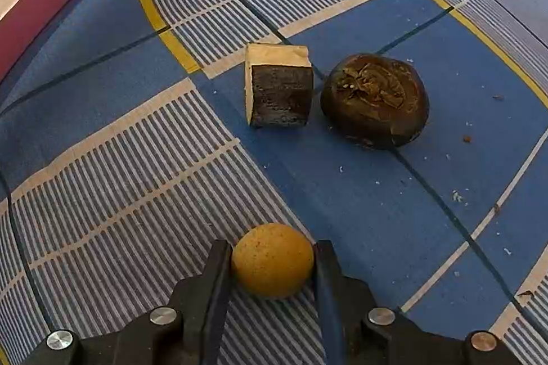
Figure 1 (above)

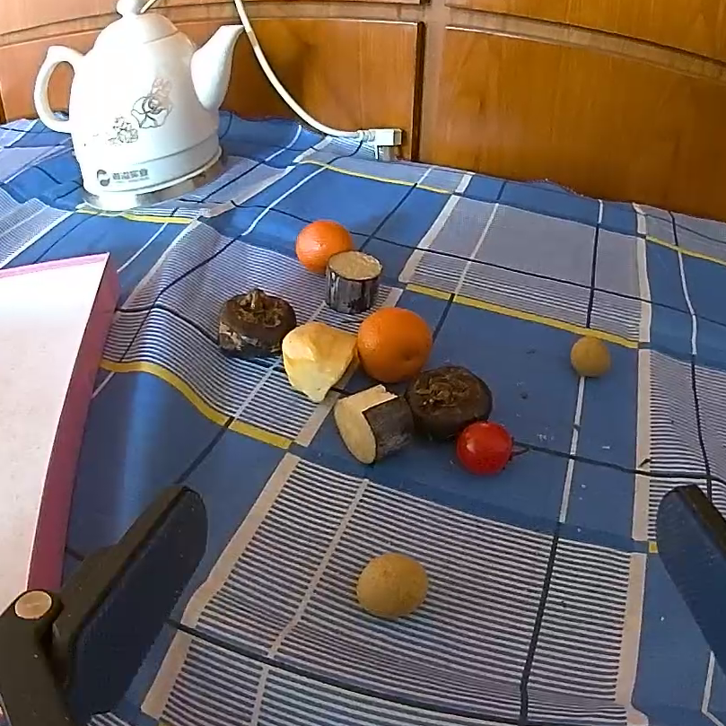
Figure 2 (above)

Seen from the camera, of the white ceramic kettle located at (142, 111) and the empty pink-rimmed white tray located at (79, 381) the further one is the white ceramic kettle.
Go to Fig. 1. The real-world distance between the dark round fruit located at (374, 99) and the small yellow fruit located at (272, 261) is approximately 7.1 centimetres.
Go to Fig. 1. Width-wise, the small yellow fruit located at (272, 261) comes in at 2.6 centimetres.
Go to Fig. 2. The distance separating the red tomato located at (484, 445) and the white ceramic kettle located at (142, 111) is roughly 39.4 centimetres.
